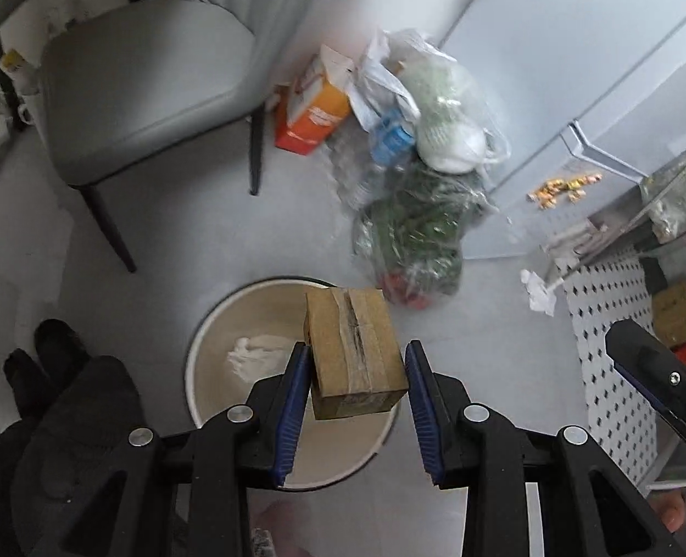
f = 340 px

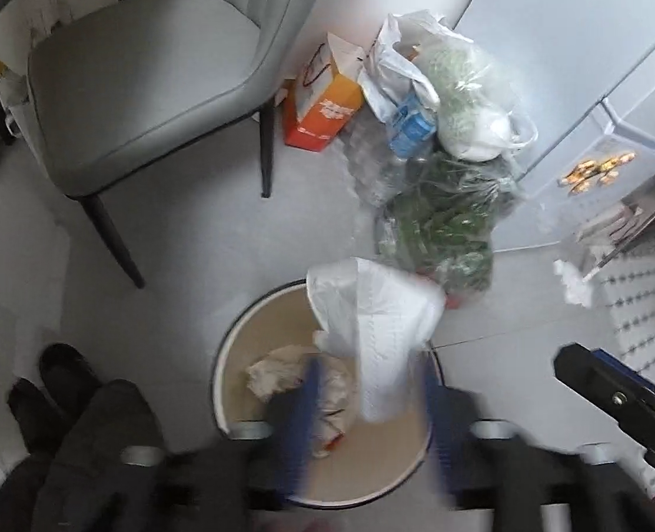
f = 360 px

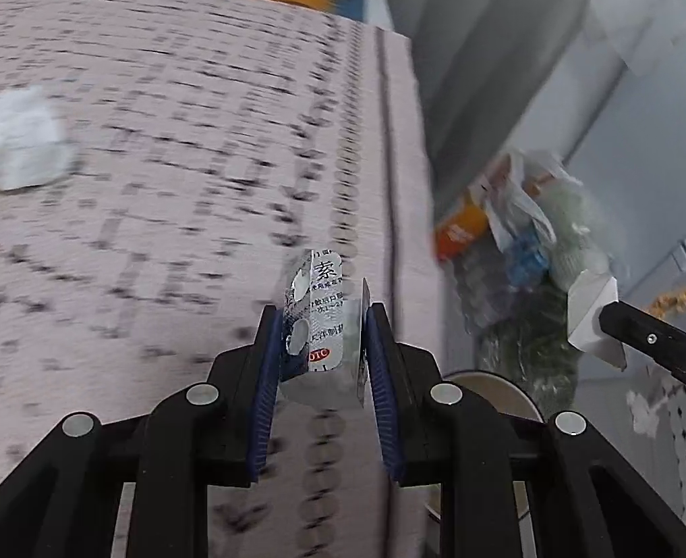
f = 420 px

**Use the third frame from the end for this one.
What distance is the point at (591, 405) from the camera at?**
The z-distance from the camera to the point at (591, 405) is 104.9 cm.

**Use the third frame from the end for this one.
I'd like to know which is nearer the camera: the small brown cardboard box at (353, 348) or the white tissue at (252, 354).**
Of the small brown cardboard box at (353, 348) and the white tissue at (252, 354), the one in front from the camera's view is the small brown cardboard box.

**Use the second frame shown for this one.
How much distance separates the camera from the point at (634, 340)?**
The distance from the camera to the point at (634, 340) is 103.7 cm.

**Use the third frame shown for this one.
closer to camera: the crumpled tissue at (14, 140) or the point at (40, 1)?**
Weighing the crumpled tissue at (14, 140) against the point at (40, 1) for camera distance, the nearer is the crumpled tissue at (14, 140).

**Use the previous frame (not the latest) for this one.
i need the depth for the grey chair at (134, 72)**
From where the picture was taken, the grey chair at (134, 72) is about 42.7 cm away.

